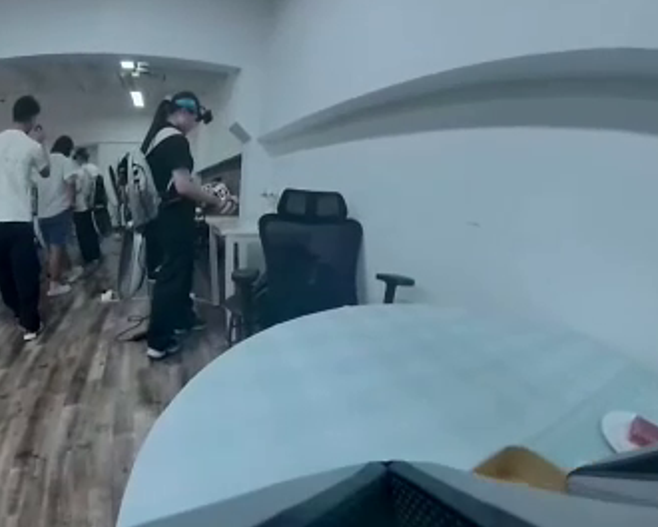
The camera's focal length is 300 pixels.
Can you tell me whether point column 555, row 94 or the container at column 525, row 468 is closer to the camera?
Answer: Comparing point column 555, row 94 with the container at column 525, row 468, the nearer to the camera is the container at column 525, row 468.
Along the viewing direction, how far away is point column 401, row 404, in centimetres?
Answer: In this image, the depth of point column 401, row 404 is roughly 38.7 cm.
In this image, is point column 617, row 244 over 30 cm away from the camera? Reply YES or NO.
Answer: YES
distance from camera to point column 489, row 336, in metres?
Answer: Point column 489, row 336 appears at a camera distance of 0.632 m.
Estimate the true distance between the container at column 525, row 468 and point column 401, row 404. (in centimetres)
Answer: Taking depth into account, the container at column 525, row 468 and point column 401, row 404 are 18.9 cm apart.
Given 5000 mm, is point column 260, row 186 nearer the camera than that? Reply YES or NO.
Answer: YES
